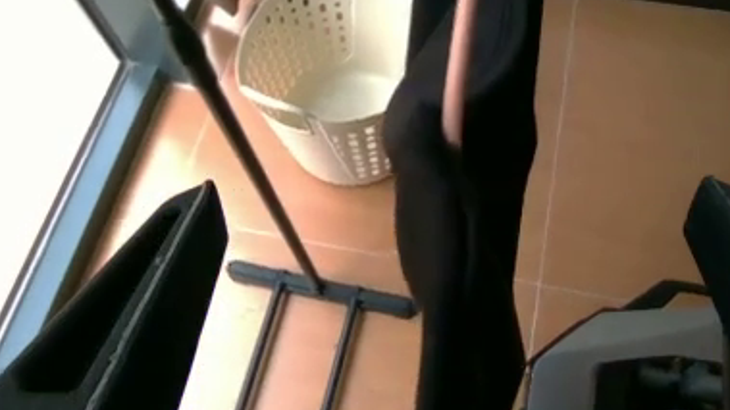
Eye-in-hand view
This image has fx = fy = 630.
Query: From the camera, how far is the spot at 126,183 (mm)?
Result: 1457 millimetres.
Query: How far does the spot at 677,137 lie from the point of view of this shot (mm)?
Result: 1376 millimetres.
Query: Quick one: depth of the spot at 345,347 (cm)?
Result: 123.2 centimetres.
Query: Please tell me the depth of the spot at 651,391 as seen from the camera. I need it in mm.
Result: 954 millimetres.
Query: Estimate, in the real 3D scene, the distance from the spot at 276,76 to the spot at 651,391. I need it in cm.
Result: 95.8 centimetres.
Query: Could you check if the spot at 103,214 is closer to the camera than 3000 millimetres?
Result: Yes.
